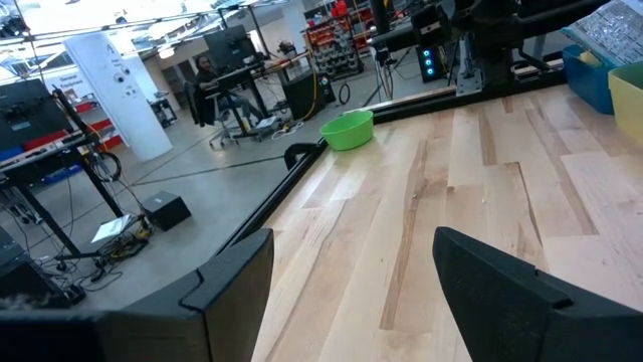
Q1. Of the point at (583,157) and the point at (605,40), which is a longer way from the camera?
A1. The point at (605,40).

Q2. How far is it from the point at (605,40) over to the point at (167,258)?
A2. 109.7 inches.

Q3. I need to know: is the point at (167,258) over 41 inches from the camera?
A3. Yes.

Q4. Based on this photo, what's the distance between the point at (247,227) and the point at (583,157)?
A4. 17.9 inches.

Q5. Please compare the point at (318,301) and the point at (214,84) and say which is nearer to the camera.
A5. The point at (318,301).

